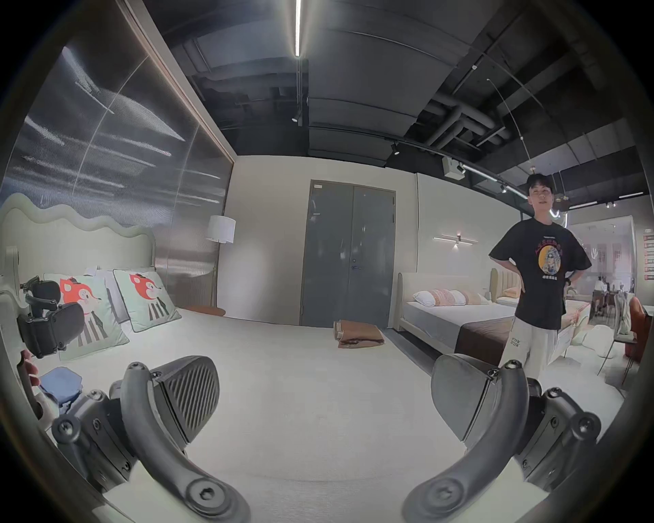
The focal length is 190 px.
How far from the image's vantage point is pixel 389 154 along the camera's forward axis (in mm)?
2697

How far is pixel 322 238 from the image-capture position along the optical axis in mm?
2964

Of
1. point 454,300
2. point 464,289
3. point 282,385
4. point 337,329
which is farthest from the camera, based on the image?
point 464,289

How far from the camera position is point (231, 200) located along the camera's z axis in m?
2.845

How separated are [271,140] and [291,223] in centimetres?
163.1

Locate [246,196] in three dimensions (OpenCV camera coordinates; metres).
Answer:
(-1.312, -1.074, 2.868)

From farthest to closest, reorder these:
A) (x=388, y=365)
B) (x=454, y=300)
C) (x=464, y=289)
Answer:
1. (x=464, y=289)
2. (x=454, y=300)
3. (x=388, y=365)

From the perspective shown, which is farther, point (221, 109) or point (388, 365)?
point (221, 109)

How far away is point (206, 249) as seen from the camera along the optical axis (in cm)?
239.6

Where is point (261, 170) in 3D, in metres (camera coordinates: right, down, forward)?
(-1.107, -1.553, 2.899)

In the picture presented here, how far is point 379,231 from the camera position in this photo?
3.041 metres

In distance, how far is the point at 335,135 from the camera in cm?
238.0

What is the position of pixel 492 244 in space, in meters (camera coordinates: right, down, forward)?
(3.589, -0.389, 3.194)

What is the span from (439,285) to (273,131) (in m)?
3.962

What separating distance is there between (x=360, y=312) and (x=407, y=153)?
3094 mm

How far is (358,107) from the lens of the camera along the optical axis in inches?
68.70

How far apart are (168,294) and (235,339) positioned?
1.336 m

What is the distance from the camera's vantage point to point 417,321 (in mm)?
2339

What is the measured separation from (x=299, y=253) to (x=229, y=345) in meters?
2.141

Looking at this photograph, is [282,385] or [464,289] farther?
[464,289]

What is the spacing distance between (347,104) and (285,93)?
4.990ft

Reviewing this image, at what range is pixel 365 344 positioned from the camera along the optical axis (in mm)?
1024
